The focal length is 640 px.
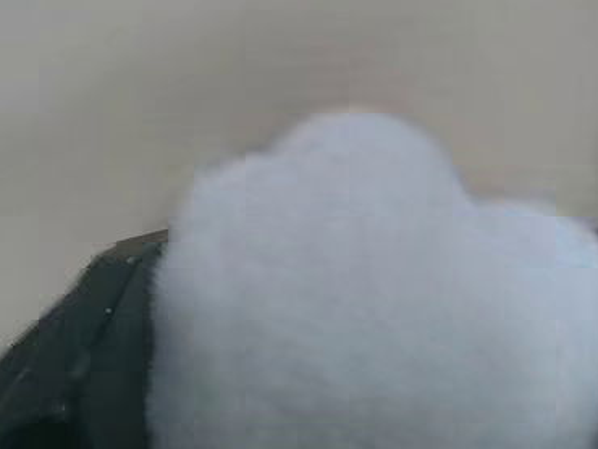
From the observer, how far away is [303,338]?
2.85 inches

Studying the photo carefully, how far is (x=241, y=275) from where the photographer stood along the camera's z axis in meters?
0.076

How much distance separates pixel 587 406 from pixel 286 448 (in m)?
0.035

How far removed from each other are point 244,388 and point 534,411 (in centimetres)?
3.3

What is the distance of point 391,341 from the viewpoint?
0.237ft

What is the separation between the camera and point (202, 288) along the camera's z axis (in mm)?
77

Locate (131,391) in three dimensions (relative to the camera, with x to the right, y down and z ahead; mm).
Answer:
(-19, 19, 75)

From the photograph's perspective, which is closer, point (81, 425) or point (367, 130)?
point (81, 425)

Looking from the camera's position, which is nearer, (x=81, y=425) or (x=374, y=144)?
(x=81, y=425)

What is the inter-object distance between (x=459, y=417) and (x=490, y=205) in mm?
28

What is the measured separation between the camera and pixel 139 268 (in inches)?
3.15

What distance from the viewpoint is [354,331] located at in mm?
72

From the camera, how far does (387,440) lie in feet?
0.231

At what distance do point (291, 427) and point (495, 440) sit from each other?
2.3cm

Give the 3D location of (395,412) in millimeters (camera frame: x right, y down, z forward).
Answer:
(11, 21, 70)

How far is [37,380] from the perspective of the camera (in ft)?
0.215

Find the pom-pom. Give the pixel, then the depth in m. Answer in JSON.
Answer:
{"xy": [382, 336], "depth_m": 0.072}
